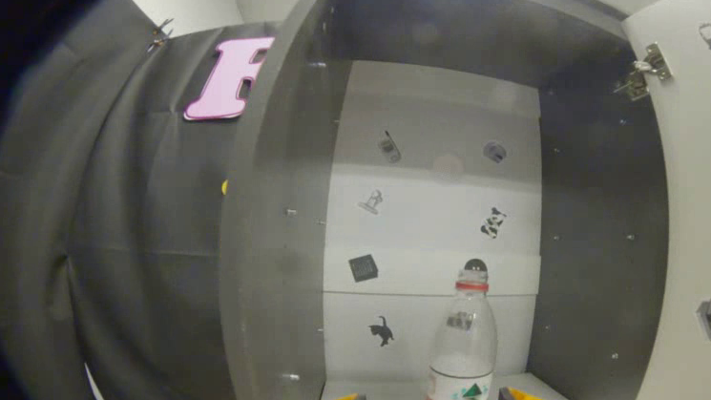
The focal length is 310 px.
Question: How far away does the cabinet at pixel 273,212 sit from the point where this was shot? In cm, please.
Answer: About 22.2 cm

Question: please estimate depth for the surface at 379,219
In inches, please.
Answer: About 18.9 in

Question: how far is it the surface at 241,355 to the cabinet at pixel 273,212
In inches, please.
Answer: About 4.5 in

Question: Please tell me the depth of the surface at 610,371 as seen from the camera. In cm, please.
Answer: About 21.2 cm

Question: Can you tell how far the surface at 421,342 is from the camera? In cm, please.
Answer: About 44.0 cm

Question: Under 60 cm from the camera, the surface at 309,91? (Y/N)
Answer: Y

